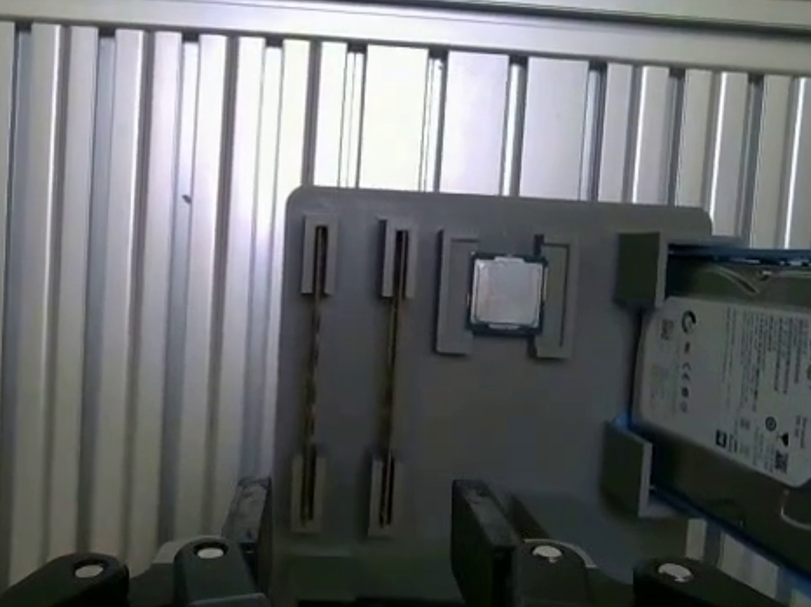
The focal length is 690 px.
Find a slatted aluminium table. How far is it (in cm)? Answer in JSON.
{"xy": [70, 297], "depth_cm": 33.2}
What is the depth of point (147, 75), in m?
0.33
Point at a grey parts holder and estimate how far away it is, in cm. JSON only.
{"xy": [452, 417], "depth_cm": 33.3}
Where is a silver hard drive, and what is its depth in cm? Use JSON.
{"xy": [749, 384], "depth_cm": 25.2}
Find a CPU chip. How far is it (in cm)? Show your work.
Position in the image: (508, 293)
Opposite edges: (503, 332), (510, 256)
Size in the image = √((510 - 503)² + (332 - 256)²) = 76 px
True size ≈ 3.6 cm
Distance from the camera = focal length × true size / size in the image = 690 × 3.6 / 76 = 32.7 cm
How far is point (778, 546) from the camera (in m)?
0.23
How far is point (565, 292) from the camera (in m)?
0.32
